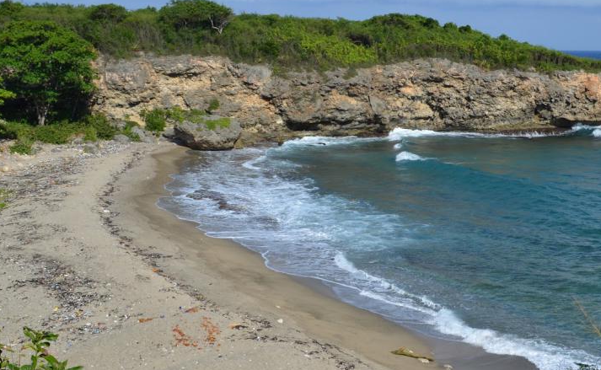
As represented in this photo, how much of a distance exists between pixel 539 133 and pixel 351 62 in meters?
14.9

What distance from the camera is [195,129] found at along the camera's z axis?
1543 inches

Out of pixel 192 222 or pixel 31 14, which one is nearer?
pixel 192 222

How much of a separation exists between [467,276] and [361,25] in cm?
3753

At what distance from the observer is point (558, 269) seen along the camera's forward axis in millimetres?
18579

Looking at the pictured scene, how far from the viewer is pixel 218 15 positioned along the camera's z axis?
47.2 metres

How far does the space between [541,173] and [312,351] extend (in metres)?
22.6

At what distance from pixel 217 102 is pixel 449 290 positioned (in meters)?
27.9

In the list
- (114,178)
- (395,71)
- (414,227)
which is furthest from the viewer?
(395,71)

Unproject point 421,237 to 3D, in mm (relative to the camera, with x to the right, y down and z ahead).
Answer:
(4271, 1846, 22529)

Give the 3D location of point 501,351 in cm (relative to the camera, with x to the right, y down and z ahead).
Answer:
(454, 378, 1421)

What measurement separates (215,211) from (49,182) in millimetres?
7352

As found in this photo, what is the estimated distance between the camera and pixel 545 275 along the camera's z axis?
59.7 feet

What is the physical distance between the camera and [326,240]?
2274cm

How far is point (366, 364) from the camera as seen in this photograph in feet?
44.6

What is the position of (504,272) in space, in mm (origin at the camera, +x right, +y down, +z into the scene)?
(6066, 2610, 18680)

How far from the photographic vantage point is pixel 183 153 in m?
38.0

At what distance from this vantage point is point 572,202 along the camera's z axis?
26.4 meters

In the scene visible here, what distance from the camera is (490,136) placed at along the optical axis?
4502 cm

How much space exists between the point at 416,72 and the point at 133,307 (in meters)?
33.7

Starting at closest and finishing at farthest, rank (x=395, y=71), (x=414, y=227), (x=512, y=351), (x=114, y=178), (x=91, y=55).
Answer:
(x=512, y=351) → (x=414, y=227) → (x=114, y=178) → (x=91, y=55) → (x=395, y=71)

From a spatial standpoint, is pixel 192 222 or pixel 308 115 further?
pixel 308 115

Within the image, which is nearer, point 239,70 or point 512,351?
point 512,351
